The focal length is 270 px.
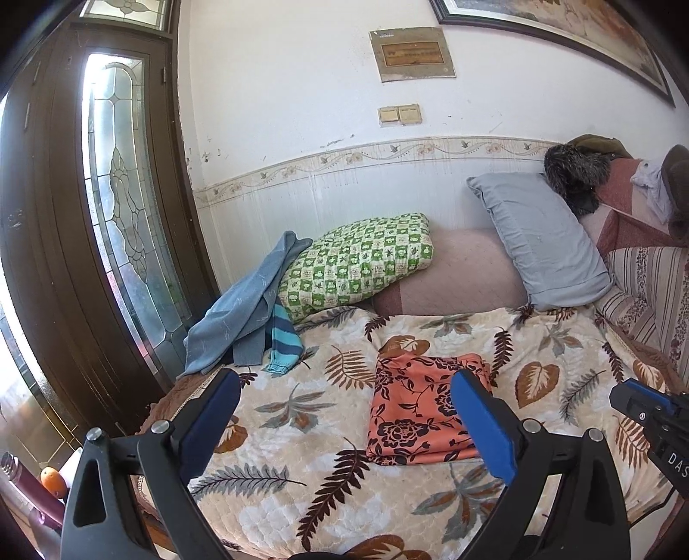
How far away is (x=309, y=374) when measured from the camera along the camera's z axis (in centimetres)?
63.3

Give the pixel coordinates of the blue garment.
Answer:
[241,310]

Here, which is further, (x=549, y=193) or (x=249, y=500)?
(x=549, y=193)

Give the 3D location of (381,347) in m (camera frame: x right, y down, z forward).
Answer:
(0.101, 0.137, 0.698)

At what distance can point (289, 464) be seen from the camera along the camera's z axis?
393 mm

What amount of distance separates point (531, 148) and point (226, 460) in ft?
4.75

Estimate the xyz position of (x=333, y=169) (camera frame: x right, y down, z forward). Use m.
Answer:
(-0.043, -0.536, 1.032)

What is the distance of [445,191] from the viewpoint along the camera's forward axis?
0.97 meters

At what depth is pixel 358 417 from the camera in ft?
1.61

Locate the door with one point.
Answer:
[65,216]

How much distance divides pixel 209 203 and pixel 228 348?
90.3cm

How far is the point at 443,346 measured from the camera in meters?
0.66

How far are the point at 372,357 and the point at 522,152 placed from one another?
1.03 meters

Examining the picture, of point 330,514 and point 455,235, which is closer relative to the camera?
point 330,514

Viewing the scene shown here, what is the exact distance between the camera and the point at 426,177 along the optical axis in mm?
962

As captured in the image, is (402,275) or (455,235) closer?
(402,275)

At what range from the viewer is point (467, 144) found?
861mm

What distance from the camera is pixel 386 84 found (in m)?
0.82

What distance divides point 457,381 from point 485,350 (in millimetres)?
598
